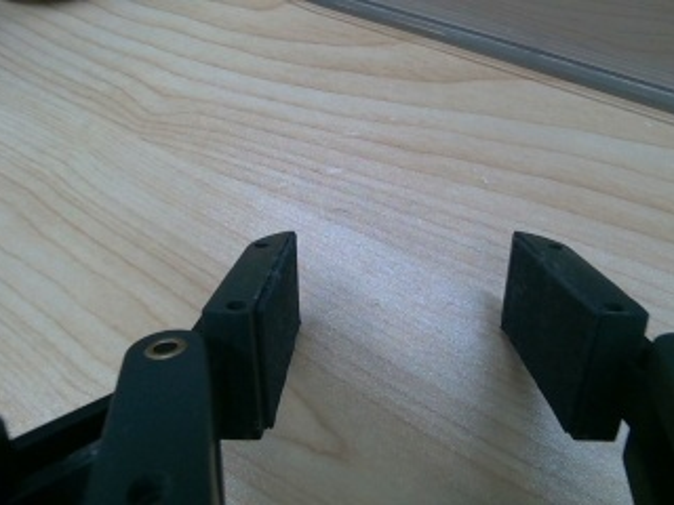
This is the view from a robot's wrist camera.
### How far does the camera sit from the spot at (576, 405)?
approximately 66 millimeters

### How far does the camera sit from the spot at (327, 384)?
approximately 102 millimeters

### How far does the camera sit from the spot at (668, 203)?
approximately 118 millimeters

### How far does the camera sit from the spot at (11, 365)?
approximately 110 millimeters

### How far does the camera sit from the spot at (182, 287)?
approximately 117 millimeters

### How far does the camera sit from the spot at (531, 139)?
approximately 133 millimeters

